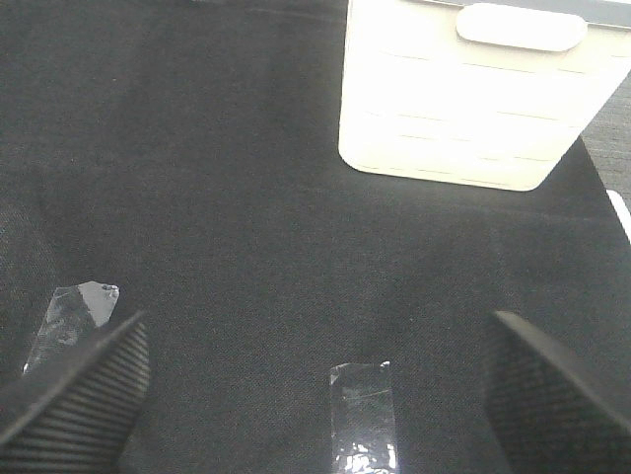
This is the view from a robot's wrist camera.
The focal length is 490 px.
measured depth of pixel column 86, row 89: 54.0 cm
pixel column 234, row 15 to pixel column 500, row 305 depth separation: 24.4 cm
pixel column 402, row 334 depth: 39.3 cm
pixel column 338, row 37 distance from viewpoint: 65.5 cm
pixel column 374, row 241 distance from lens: 44.8 cm
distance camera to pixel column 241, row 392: 35.2 cm
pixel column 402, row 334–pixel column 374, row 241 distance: 9.2 cm
